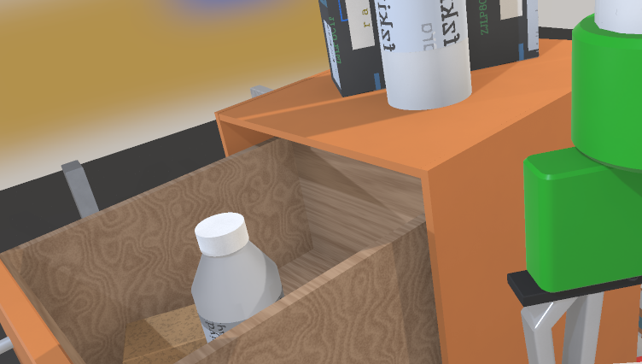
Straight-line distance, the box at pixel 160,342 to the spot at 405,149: 22.5 centimetres.
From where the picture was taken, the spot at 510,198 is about 37.2 centimetres away.
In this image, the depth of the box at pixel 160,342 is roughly 42.8 centimetres.
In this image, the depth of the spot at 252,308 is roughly 35.4 centimetres.
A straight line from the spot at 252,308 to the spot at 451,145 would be 15.0 centimetres long.
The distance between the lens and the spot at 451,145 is 34.3 centimetres.
